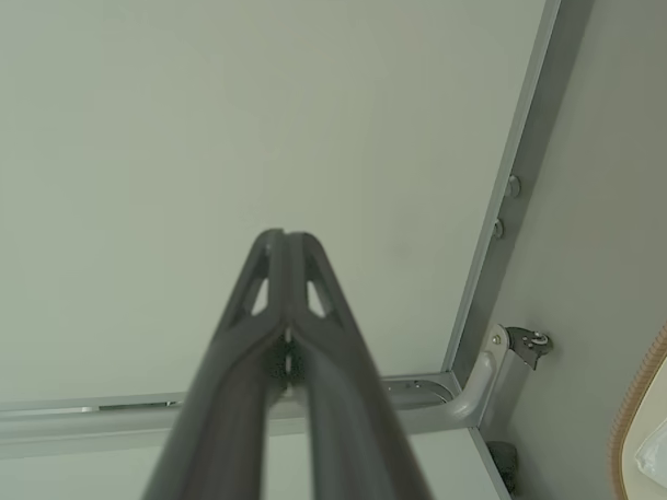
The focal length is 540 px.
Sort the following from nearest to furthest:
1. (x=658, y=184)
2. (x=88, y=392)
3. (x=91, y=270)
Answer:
1. (x=658, y=184)
2. (x=91, y=270)
3. (x=88, y=392)

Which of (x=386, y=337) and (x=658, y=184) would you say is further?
(x=386, y=337)

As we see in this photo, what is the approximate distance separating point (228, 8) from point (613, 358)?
64.6 centimetres

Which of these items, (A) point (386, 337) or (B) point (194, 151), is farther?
(A) point (386, 337)

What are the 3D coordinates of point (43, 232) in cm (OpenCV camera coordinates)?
(-41.0, -2.3, 71.9)

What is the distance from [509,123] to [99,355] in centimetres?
73.8

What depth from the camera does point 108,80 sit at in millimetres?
621

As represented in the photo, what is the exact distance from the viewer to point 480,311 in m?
1.034

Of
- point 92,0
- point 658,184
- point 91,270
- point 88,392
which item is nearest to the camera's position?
point 92,0

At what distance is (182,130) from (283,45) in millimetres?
172

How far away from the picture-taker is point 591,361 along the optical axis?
77.6 centimetres

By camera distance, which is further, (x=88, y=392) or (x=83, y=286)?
(x=88, y=392)

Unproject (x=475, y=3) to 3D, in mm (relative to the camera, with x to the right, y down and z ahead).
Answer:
(175, -304, 662)

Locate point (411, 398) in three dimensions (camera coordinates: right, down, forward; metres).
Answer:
(0.137, 0.268, 1.028)

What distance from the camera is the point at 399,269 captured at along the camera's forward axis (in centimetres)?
90.1

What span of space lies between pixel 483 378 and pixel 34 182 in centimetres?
73.3

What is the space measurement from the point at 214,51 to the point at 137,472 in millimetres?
631

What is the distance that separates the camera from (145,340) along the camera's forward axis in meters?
0.879

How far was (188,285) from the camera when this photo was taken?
83.1cm

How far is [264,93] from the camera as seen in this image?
26.58 inches

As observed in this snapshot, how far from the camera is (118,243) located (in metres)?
0.759

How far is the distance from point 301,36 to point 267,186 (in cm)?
21.5

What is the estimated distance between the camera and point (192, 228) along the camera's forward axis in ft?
2.530
